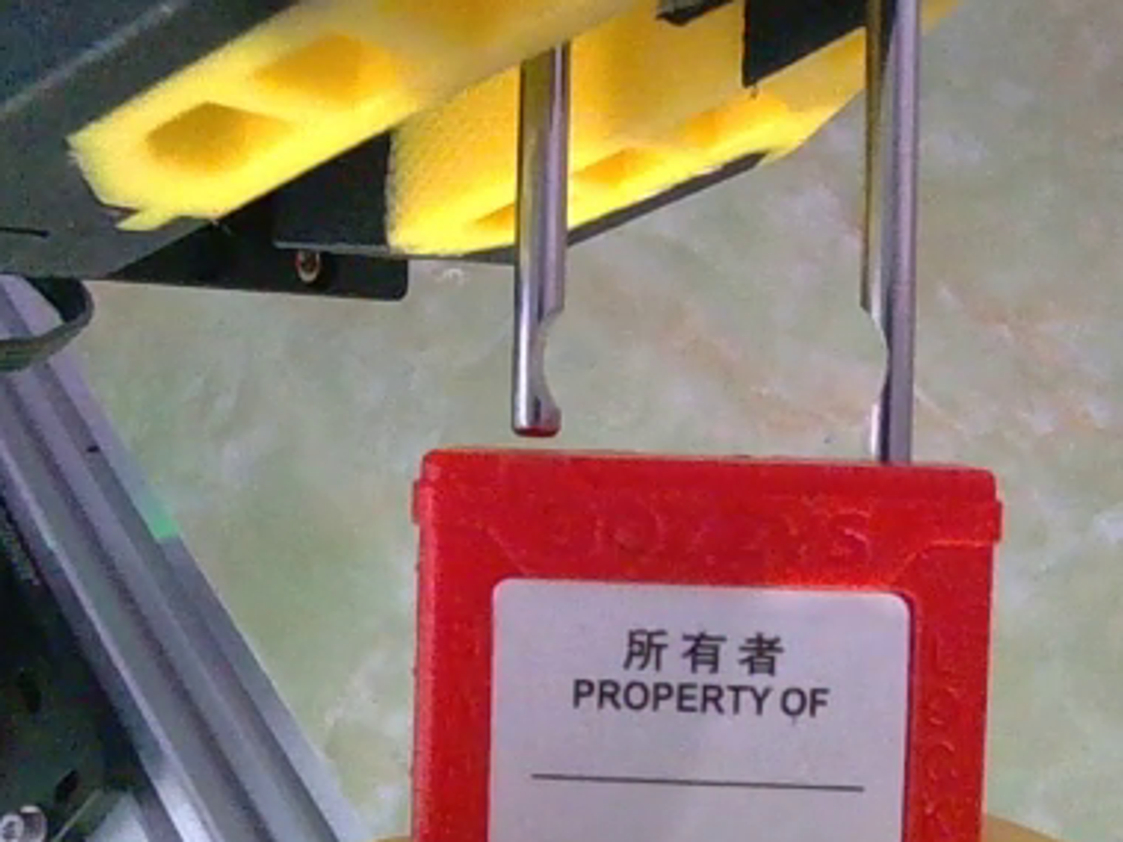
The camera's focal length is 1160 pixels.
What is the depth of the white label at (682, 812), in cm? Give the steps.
True size ≈ 2.7 cm
Edges: (493, 806), (903, 821)
Size in pixels = √((903 - 493)² + (821 - 806)²) = 410 px
Distance from the camera = focal length · true size / size in pixels = 1160 · 2.7 / 410 = 7.6 cm
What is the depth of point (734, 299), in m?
0.283
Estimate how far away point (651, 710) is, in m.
0.075
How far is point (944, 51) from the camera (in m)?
0.274
